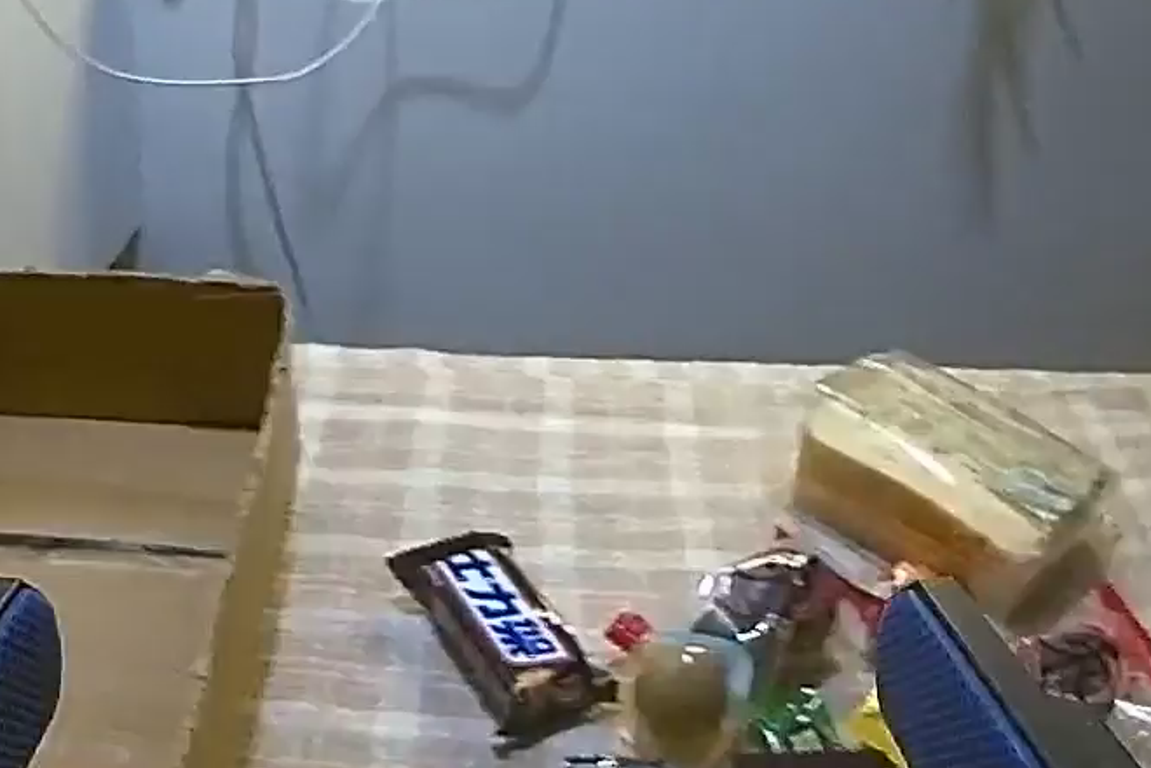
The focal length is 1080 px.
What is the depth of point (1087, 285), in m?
0.869
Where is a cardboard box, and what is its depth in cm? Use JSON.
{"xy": [95, 438], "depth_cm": 39.4}
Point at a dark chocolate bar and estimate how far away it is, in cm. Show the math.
Pixel: (490, 620)
Edges: (452, 659), (544, 602)
Span in pixels = √((544 - 452)² + (659 - 602)²) = 108 px
Real span ≈ 3.1 cm
Depth = focal length · real span / span in pixels = 1080 · 3.1 / 108 = 31.0 cm
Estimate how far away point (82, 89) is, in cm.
74.5
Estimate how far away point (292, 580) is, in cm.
33.8
